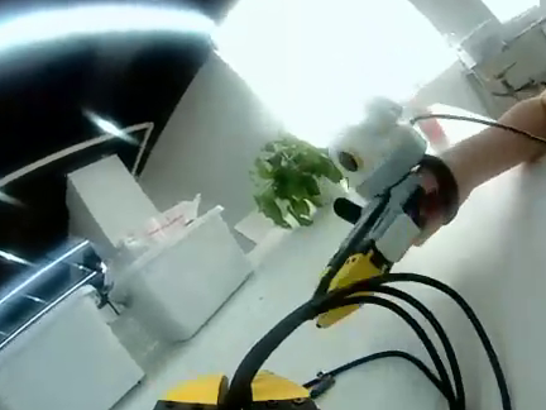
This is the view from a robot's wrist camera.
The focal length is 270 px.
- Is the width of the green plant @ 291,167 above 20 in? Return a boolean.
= false
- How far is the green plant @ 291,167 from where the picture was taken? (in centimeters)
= 87.2
